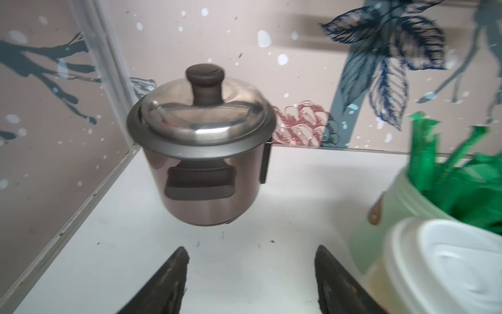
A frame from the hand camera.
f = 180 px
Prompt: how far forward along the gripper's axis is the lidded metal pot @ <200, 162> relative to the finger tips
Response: About 11.1 centimeters.

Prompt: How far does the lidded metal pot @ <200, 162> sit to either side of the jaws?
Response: Just about 5.5 centimeters to the left.

